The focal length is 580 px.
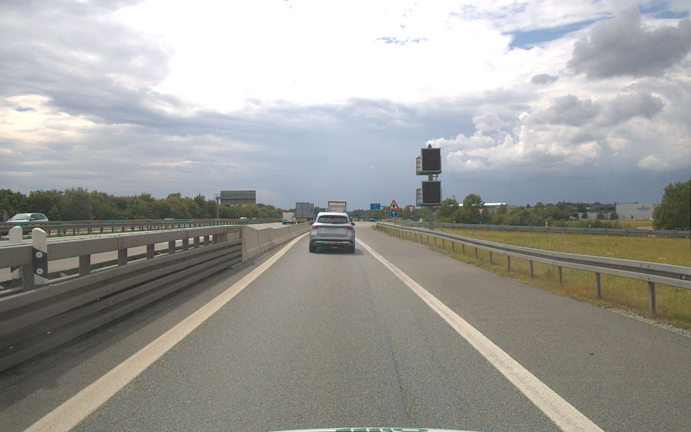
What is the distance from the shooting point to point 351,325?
815 cm

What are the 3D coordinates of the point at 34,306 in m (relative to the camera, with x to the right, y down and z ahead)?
(-3.08, 0.88, 5.66)

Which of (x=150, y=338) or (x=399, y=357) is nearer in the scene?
(x=399, y=357)

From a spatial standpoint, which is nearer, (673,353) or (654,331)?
(673,353)

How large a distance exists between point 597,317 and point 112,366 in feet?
22.4

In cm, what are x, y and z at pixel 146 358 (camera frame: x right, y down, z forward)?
(-219, 149, 622)

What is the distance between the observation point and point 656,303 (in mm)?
9932

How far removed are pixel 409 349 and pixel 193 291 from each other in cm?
614

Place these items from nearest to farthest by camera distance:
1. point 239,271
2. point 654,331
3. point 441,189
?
point 654,331
point 239,271
point 441,189

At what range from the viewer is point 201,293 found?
37.1 feet

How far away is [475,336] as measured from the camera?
24.3ft

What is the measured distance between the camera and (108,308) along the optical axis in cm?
760

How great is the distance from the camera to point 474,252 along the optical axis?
24.6m

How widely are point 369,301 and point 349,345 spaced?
352 cm

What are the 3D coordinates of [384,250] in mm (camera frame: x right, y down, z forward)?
(1468, 1578, 25187)

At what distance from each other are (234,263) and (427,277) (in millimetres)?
5586

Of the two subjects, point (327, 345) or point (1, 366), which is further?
point (327, 345)

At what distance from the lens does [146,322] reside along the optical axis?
8129mm

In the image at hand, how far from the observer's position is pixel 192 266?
44.1 feet

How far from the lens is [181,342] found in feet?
22.6

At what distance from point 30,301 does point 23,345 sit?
23.1 inches

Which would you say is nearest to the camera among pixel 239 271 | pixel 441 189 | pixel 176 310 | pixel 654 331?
pixel 654 331

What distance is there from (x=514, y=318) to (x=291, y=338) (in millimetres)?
3495
